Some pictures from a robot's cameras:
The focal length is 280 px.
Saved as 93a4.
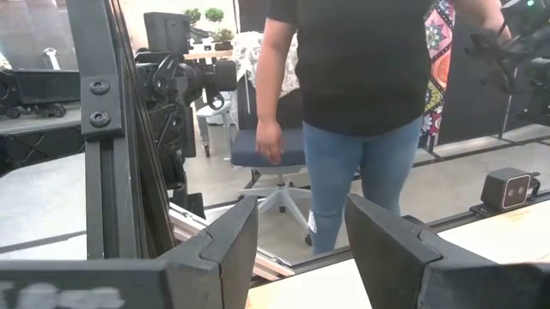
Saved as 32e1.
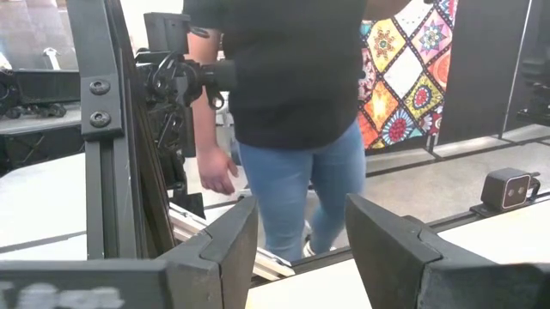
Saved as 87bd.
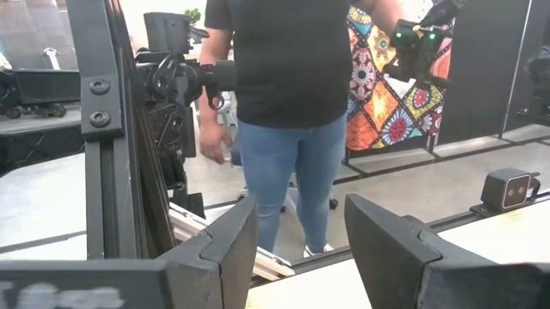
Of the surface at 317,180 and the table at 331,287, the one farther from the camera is the surface at 317,180.
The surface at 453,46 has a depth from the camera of 1.99 m.
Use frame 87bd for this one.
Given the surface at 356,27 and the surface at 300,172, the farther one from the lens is the surface at 356,27.
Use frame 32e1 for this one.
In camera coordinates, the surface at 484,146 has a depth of 2.36 m.
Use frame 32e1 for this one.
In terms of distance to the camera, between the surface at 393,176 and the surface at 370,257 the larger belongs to the surface at 393,176.
